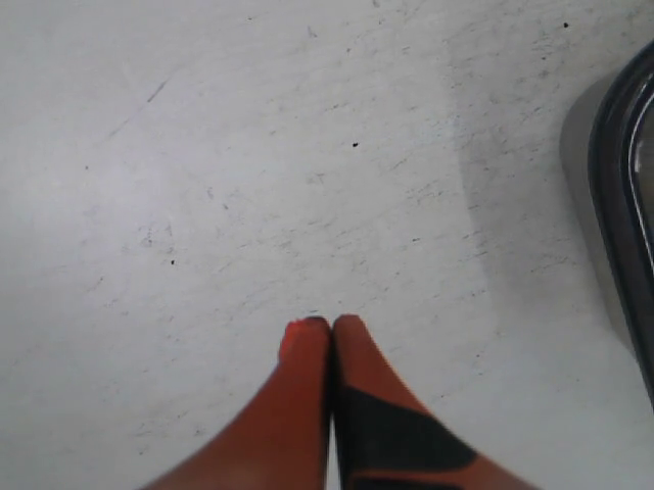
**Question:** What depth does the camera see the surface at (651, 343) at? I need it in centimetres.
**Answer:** 16.1 centimetres

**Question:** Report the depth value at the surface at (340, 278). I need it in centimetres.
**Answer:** 23.3 centimetres

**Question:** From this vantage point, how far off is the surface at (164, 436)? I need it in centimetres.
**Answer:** 26.3 centimetres

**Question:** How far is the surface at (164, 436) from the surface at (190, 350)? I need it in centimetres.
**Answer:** 5.2 centimetres

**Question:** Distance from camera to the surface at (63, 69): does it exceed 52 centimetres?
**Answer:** No

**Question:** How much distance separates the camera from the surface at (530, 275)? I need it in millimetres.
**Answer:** 224 millimetres

